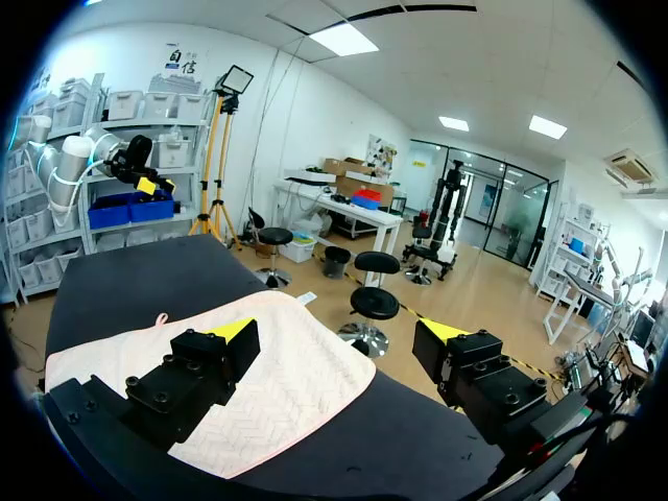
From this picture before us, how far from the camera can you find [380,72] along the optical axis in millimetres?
2161

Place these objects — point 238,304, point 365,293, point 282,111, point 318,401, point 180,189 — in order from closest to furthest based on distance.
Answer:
point 318,401, point 238,304, point 365,293, point 180,189, point 282,111

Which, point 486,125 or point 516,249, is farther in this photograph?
point 516,249

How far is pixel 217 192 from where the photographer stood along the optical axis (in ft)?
5.84

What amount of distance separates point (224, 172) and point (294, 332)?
7.182 ft

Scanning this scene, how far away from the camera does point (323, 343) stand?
16.63 inches

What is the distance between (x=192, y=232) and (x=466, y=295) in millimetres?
2827

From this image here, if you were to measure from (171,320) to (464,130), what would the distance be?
4679 millimetres

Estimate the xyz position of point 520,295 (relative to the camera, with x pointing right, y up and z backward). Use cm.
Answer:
(256.8, -68.5, -227.7)

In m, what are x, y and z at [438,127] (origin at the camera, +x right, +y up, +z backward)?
(2.061, 2.474, -3.724)

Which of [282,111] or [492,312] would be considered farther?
[282,111]

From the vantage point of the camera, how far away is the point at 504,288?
2.43 meters

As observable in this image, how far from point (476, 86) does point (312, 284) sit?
2.89 meters

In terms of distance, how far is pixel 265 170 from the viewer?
95.06 inches

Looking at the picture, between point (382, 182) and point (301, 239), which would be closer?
point (301, 239)

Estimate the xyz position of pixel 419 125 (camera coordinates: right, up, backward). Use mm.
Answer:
(1745, 2659, -4050)

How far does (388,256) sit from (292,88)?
7.723ft

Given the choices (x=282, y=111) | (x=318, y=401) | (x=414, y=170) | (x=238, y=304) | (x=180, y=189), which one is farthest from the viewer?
(x=414, y=170)

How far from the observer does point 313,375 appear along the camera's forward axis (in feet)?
1.13

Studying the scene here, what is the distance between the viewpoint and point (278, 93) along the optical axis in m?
2.08

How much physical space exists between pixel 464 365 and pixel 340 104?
11.575 feet

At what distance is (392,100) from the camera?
3.07m

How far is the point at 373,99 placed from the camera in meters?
3.24
